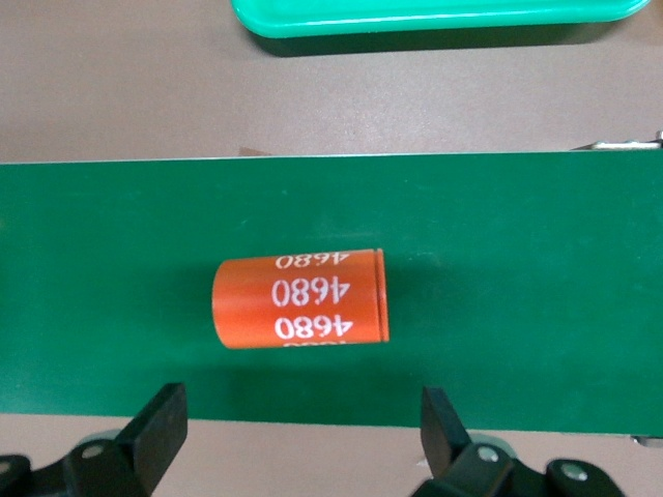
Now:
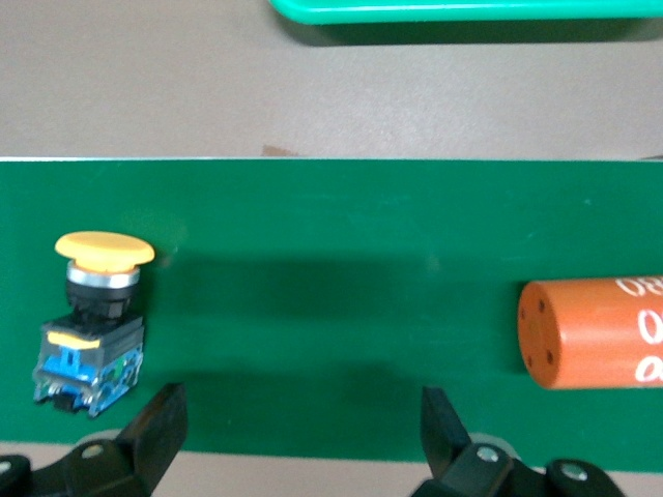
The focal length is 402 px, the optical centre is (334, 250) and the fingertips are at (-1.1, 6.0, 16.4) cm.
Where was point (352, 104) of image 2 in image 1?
[318, 107]
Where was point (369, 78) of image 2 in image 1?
[332, 84]
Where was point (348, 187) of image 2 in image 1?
[304, 182]
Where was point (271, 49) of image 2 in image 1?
[244, 60]
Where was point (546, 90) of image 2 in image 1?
[494, 90]
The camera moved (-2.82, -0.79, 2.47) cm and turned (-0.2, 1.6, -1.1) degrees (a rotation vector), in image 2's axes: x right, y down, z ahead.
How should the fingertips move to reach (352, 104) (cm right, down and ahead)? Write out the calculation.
In image 1: (318, 107)
Lens distortion: small
Without the rotation = (318, 107) rotated by (0.2, -1.6, 1.1) degrees = (309, 105)
Shift in x = 309 - 352 = -43 px
Pixels from centre = 309 - 334 = -25 px
Depth = (focal length · move right - pixels from centre · move ahead) / shift = (402 · (-2.82) - (-25) · 2.47) / (-43) = (-1133.64 - (-61.75)) / (-43) = -1071.89 / (-43) = 24.9 cm
Right of the camera = (x - centre x) · depth / focal length = (352 - 334) · 24.9 / 402 = 1.1 cm
Down from the camera = (y - centre y) · depth / focal length = (104 - 250) · 24.9 / 402 = -9.0 cm
From the fingertips = (right, down, depth) - fingertips = (1.1, -9.0, 24.9) - (-1.1, 6.0, 16.4) = (2.2, -15.0, 8.5) cm
If I closed now, would that point be between the fingertips? no
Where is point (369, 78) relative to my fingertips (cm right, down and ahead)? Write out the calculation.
In image 1: (332, 84)
Lens distortion: small
Without the rotation = (332, 84) rotated by (0.2, -1.6, 1.1) degrees = (324, 82)
Shift in x = 324 - 369 = -45 px
Pixels from centre = 324 - 334 = -10 px
Depth = (focal length · move right - pixels from centre · move ahead) / shift = (402 · (-2.82) - (-10) · 2.47) / (-45) = (-1133.64 - (-24.7)) / (-45) = -1108.94 / (-45) = 24.6 cm
Right of the camera = (x - centre x) · depth / focal length = (369 - 334) · 24.6 / 402 = 2.1 cm
Down from the camera = (y - centre y) · depth / focal length = (78 - 250) · 24.6 / 402 = -10.5 cm
From the fingertips = (right, down, depth) - fingertips = (2.1, -10.5, 24.6) - (-1.1, 6.0, 16.4) = (3.2, -16.5, 8.2) cm
If I closed now, would that point be between the fingertips? no
